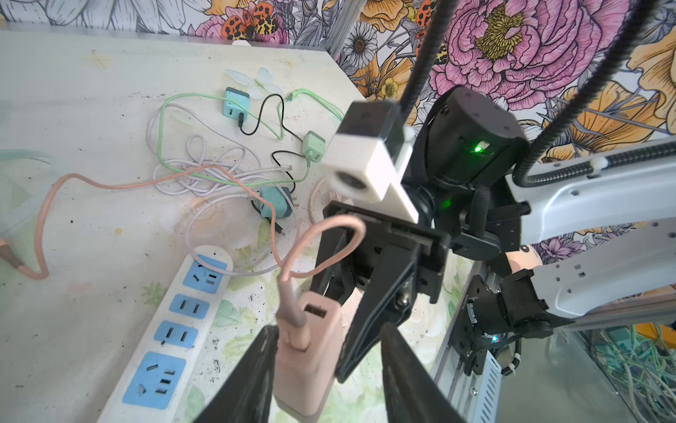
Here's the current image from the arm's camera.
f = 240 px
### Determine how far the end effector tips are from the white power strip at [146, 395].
roughly 20.5 cm

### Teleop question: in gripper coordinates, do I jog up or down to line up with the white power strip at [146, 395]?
down

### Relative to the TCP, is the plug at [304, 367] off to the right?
no

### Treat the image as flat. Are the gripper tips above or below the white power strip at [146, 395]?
above

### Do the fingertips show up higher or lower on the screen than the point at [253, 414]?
higher

